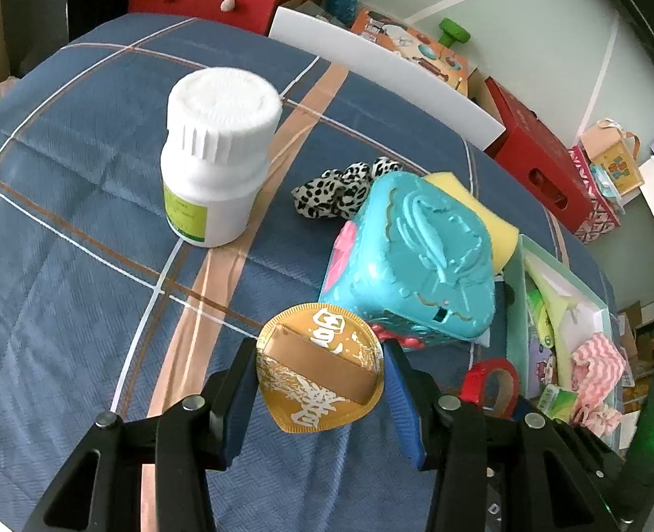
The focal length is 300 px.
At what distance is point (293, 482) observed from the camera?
0.139m

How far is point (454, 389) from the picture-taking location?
205 millimetres

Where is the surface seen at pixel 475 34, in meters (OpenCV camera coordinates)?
(0.353, -0.538, 0.486)

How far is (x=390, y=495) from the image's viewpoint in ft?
0.503

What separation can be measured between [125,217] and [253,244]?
9.1 cm

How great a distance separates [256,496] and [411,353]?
0.460 ft

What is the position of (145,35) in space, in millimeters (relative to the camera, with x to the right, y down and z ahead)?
(-220, -287, 240)

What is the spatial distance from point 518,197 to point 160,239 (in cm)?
45.8

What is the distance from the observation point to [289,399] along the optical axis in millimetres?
102

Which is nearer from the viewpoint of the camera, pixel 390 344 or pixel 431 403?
pixel 431 403

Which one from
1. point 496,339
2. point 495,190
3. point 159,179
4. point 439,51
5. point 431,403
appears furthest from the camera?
point 439,51

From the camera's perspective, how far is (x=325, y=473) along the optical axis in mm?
148

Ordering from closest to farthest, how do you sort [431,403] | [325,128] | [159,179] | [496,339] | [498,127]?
[431,403] → [159,179] → [496,339] → [325,128] → [498,127]

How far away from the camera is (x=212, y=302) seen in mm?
169

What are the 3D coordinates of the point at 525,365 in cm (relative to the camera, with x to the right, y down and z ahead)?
(16.9, 8.3, 20.6)

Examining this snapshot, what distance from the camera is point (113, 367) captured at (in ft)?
0.424

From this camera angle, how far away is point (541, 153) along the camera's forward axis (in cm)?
45.7

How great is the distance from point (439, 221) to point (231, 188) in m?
0.101

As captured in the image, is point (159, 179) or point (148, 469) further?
point (159, 179)

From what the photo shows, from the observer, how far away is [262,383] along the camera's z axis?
0.104 m

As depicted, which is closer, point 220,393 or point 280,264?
point 220,393

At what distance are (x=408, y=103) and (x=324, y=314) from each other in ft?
1.207

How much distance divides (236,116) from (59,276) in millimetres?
147
